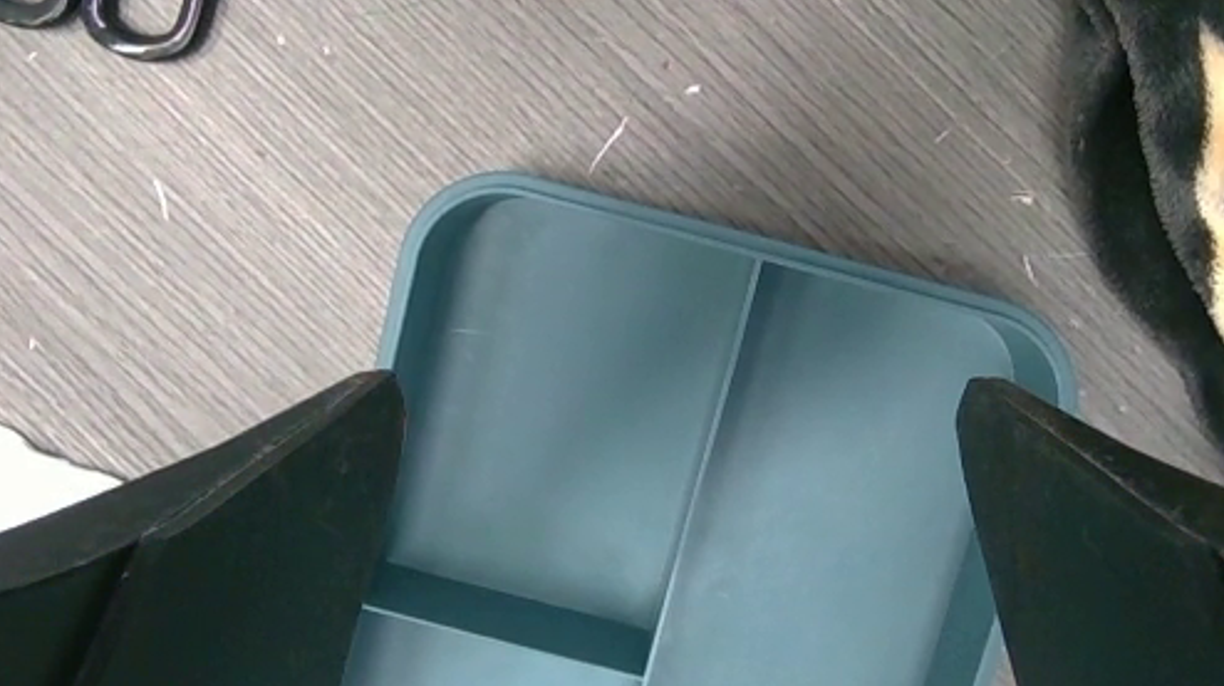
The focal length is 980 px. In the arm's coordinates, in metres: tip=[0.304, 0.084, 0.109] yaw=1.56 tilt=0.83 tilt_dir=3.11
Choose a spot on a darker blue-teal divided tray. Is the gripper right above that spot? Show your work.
Darker blue-teal divided tray: pixel (680, 627)
Going straight down, the gripper lands at: (674, 333)
Gap right in the image ~ 0.002 m
Gap up in the image ~ -0.078 m
Image right, in the arm's axes = (cos(yaw), sin(yaw)) = (cos(1.56), sin(1.56)) = (0.011, 1.000)
Image up, in the arm's axes = (-sin(yaw), cos(yaw)) = (-1.000, 0.011)
Move = gap right * image right + gap up * image up = 0.002 * (0.011, 1.000) + (-0.078) * (-1.000, 0.011) = (0.078, 0.001) m
Target = tip + move = (0.304, 0.084) + (0.078, 0.001) = (0.382, 0.085) m
Length of the move = sqrt(0.078**2 + 0.001**2) = 0.078 m
Lined up (within 0.02 m)? 0.078 >= 0.02, so no
